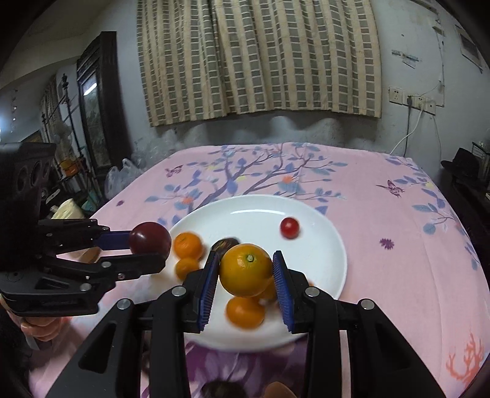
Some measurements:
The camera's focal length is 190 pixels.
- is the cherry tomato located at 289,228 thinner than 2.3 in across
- Yes
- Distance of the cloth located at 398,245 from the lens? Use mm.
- Roughly 222 mm
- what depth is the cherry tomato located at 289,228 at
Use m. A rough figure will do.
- Roughly 0.27 m
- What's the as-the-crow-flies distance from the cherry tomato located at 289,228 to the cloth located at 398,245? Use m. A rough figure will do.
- Roughly 0.19 m
